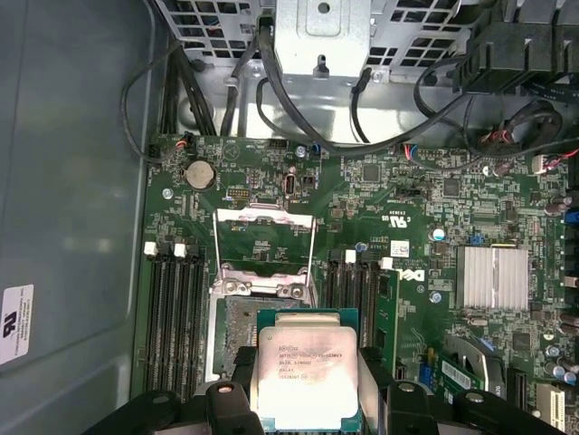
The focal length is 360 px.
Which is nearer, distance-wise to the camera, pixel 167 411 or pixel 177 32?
pixel 167 411

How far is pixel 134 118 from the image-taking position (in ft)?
0.789

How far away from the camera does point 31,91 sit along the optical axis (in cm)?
14.1

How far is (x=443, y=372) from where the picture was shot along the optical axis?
8.62 inches

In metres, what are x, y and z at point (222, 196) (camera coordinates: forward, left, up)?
(0.259, 0.047, 0.018)

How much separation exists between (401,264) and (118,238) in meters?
0.192

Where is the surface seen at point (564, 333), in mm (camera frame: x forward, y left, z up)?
(248, -193, -78)

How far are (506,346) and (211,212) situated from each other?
8.98 inches

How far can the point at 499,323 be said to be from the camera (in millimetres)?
249

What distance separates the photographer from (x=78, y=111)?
17.8 cm

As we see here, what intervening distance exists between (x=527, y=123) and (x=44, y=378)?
34.3 centimetres

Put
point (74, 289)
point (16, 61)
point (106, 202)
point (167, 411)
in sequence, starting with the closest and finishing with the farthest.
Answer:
point (167, 411), point (16, 61), point (74, 289), point (106, 202)

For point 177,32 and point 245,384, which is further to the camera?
point 177,32

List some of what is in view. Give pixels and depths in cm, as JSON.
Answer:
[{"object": "white printed sticker", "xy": [14, 322], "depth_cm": 14.5}, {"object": "cpu cover", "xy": [262, 214], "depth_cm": 25.0}]

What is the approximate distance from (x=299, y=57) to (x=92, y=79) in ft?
0.362

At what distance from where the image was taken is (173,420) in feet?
0.328

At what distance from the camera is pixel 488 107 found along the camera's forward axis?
0.268 meters

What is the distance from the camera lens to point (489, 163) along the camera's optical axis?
0.258m
